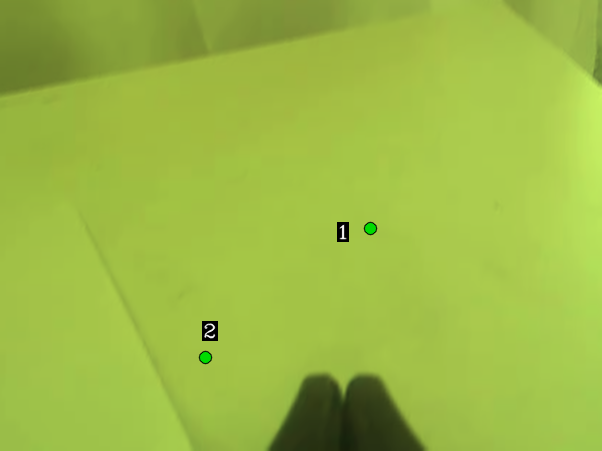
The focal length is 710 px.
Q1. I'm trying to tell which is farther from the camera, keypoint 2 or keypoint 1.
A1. keypoint 1

